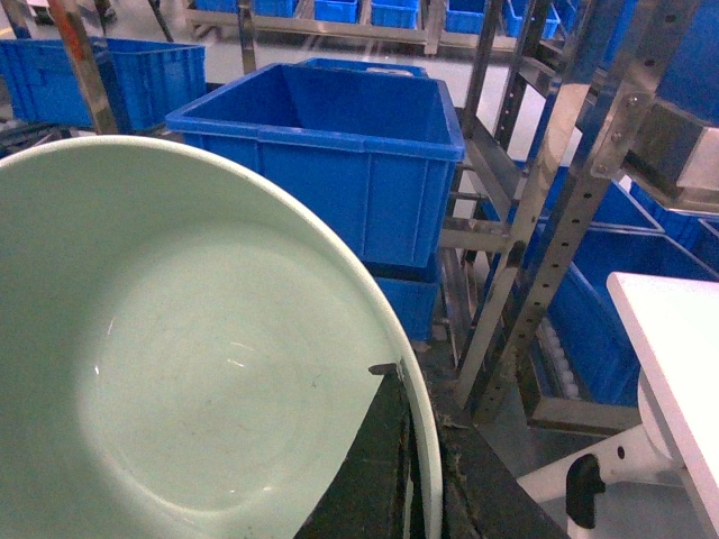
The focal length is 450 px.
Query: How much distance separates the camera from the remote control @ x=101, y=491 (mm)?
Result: Not in the image.
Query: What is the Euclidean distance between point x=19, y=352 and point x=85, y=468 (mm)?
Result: Approx. 36 millimeters.
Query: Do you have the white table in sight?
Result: Yep.
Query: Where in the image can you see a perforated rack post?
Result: x=562, y=213
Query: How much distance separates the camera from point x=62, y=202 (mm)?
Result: Approx. 91 millimeters.
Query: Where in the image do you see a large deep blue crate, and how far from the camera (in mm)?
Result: x=337, y=157, 519 millimeters
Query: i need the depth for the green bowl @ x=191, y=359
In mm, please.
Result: Approx. 121 millimeters.
